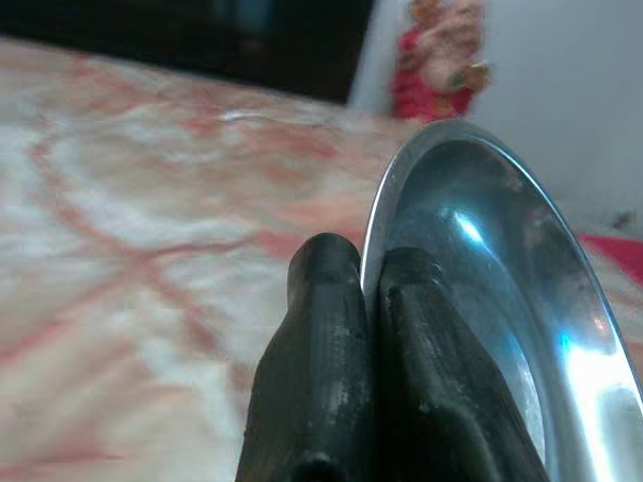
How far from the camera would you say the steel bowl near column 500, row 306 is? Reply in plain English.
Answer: I'd say 18.4 centimetres.
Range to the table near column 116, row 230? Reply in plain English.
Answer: Approximately 33.5 centimetres.
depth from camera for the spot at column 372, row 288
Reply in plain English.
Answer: 8.6 centimetres.
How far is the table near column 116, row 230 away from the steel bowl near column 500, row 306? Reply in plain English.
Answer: That's roughly 27.9 centimetres.
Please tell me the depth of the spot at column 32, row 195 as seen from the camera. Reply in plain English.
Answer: It's 34.5 centimetres away.
